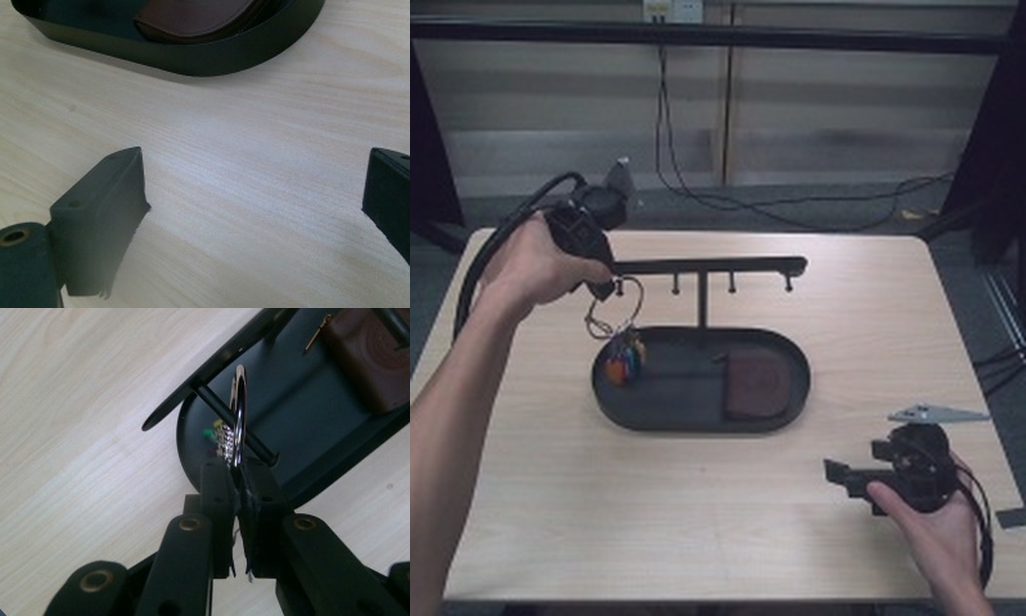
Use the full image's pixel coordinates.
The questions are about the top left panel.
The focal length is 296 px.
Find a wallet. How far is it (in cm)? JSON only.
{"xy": [212, 3], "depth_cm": 18.4}
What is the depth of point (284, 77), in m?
0.182
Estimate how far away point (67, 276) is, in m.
0.067
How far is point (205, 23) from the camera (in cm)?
17.9
